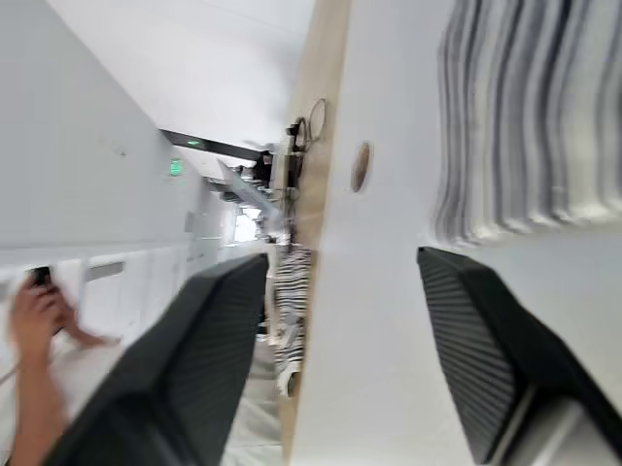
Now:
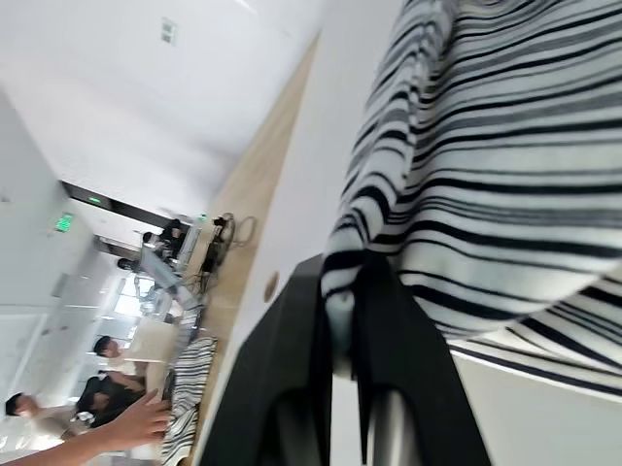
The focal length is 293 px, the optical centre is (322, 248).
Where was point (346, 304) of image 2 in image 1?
moved
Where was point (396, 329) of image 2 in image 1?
on the gripper
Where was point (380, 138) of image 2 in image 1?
moved
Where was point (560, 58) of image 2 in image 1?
out of view
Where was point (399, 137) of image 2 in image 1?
moved
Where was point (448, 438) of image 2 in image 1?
on the gripper
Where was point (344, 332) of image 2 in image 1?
moved
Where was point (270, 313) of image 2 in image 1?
on the gripper
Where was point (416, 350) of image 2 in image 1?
on the gripper
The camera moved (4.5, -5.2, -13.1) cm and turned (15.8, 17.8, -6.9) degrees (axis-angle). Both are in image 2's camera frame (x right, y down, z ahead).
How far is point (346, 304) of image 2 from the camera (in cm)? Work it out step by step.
In image 1: it moved, so can't triangulate
Estimated depth ≈ 7.0 cm
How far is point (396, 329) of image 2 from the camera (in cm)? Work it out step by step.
In image 1: it moves with the camera, so can't triangulate
Estimated depth ≈ 6.2 cm
